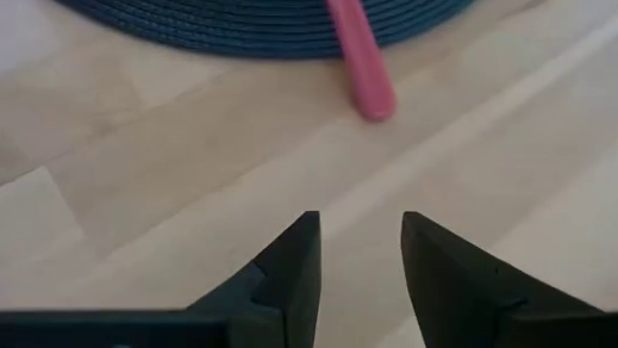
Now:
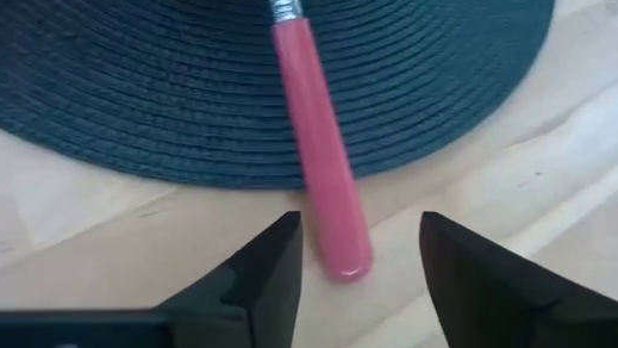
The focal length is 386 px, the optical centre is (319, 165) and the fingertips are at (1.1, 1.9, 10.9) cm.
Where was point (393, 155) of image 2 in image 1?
[403, 29]
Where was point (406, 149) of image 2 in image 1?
[413, 24]
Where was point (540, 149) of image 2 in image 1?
[526, 21]
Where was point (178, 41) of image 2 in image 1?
out of view
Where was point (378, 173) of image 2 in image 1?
[392, 43]
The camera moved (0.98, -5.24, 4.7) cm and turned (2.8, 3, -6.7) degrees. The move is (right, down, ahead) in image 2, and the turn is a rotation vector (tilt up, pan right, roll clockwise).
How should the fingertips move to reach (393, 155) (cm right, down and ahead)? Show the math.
Same point in image 1: (403, 29)
Lens distortion: small
With the camera's turn undone = (403, 29) rotated by (-2.8, -3, 6.7) degrees = (395, 60)
Shift in y = 60 - 155 = -95 px
Pixels from centre = 60 - 165 = -105 px
Depth = (focal length × move down - pixels from centre × move ahead) / shift = (386 × (-5.24) - (-105) × 4.7) / (-95) = (-2022.64 - (-493.5)) / (-95) = -1529.14 / (-95) = 16.1 cm
Right of the camera = (x - centre x) × depth / focal length = (393 - 319) × 16.1 / 386 = 3.1 cm
Down from the camera = (y - centre y) × depth / focal length = (155 - 165) × 16.1 / 386 = -0.4 cm
Offset = (right, down, depth) - fingertips = (3.1, -0.4, 16.1) - (1.1, 1.9, 10.9) = (2.0, -2.3, 5.2) cm
Would the fingertips close on that exact spot? no
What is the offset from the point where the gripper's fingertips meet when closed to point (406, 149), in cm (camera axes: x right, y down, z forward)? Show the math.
Same point in image 1: (413, 24)
Lens distortion: small
With the camera's turn undone = (413, 24) rotated by (-2.8, -3, 6.7) degrees = (405, 57)
Shift in y = 57 - 149 = -92 px
Pixels from centre = 57 - 165 = -108 px
Depth = (focal length × move down - pixels from centre × move ahead) / shift = (386 × (-5.24) - (-108) × 4.7) / (-92) = (-2022.64 - (-507.6)) / (-92) = -1515.04 / (-92) = 16.5 cm
Right of the camera = (x - centre x) × depth / focal length = (406 - 319) × 16.5 / 386 = 3.7 cm
Down from the camera = (y - centre y) × depth / focal length = (149 - 165) × 16.5 / 386 = -0.7 cm
Offset = (right, down, depth) - fingertips = (3.7, -0.7, 16.5) - (1.1, 1.9, 10.9) = (2.6, -2.6, 5.6) cm
Would the fingertips close on that exact spot? no
